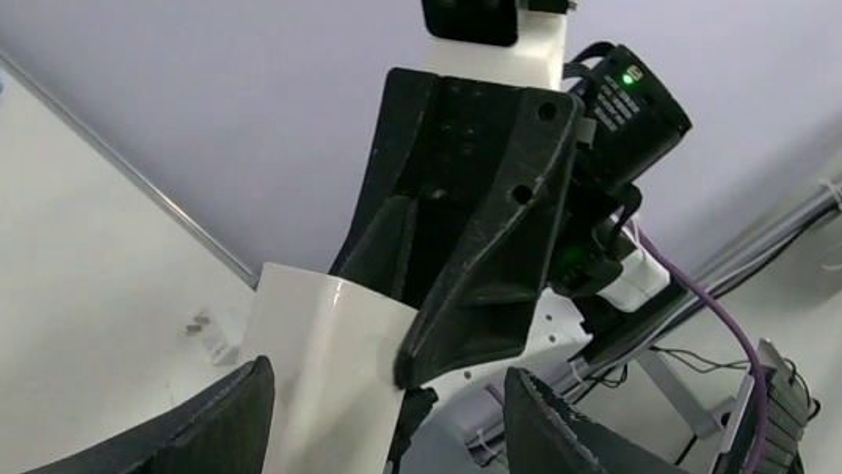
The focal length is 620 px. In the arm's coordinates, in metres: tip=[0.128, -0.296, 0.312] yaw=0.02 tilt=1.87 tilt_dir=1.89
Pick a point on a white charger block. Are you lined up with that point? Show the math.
White charger block: at (331, 335)
Going straight down, the gripper lands at: (326, 431)
Offset right in the picture ~ -0.015 m
Offset up in the picture ~ 0.010 m
Picture right, in the arm's axes = (cos(yaw), sin(yaw)) = (cos(0.02), sin(0.02)) = (1.000, 0.020)
Picture up, in the arm's axes = (-sin(yaw), cos(yaw)) = (-0.020, 1.000)
Move = offset right * picture right + offset up * picture up = -0.015 * (1.000, 0.020) + 0.010 * (-0.020, 1.000) = (-0.015, 0.010) m
Target = tip + move = (0.128, -0.296) + (-0.015, 0.010) = (0.113, -0.286) m
Distance to move = sqrt((-0.015)**2 + 0.010**2) = 0.018 m
Lined up (within 0.02 m)? 0.018 < 0.02, so yes
